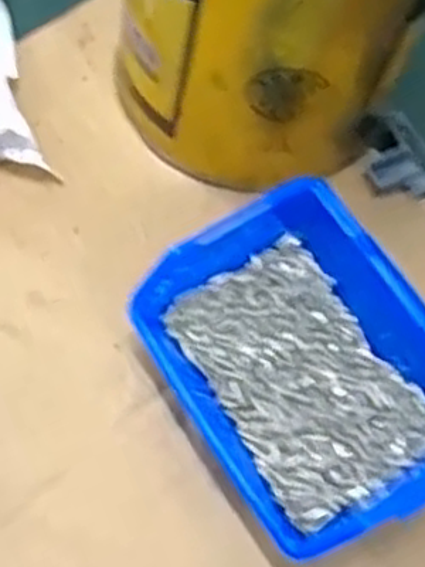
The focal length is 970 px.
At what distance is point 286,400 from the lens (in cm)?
35.1

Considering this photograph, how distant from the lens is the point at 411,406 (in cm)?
35.3

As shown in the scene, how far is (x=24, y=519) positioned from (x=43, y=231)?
110mm

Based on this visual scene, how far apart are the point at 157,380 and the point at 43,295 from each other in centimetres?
5.4

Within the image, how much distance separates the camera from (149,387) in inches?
14.25

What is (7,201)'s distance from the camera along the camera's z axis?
15.19 inches

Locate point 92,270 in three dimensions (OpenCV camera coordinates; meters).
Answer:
(-0.046, -0.005, 0.376)

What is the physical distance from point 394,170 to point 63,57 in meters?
0.149

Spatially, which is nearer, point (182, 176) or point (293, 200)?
point (293, 200)

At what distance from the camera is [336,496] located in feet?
1.099

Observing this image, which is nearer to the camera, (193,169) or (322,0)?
(322,0)

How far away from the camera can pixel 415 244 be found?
40.8 centimetres

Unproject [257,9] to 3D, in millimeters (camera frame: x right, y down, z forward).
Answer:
(15, -89, 310)

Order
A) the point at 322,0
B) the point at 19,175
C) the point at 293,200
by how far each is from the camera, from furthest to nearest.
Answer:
the point at 19,175 > the point at 293,200 > the point at 322,0

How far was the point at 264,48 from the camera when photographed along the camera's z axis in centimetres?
32.4

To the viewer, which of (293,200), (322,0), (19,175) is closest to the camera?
(322,0)

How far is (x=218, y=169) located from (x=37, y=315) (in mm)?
92

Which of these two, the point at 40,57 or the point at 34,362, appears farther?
the point at 40,57

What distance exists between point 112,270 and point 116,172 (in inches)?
1.78

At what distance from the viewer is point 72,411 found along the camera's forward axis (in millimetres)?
352

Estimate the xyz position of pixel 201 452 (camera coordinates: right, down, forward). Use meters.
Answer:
(-0.004, 0.060, 0.357)

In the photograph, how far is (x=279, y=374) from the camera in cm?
35.5

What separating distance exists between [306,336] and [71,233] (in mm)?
99
